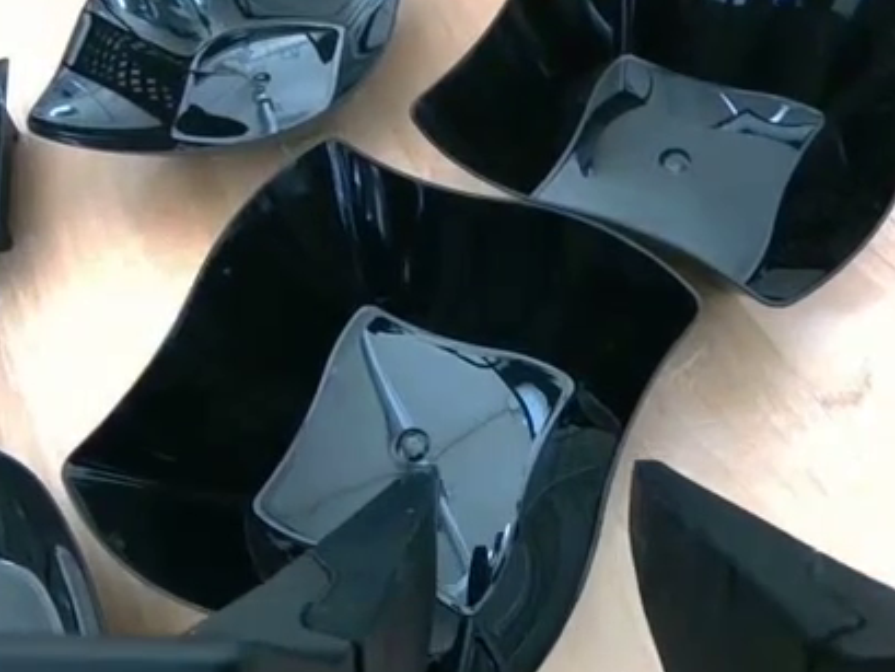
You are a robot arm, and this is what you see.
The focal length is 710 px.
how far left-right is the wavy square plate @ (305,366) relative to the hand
left: 4.6cm
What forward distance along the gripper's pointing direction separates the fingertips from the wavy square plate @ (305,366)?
5.4cm
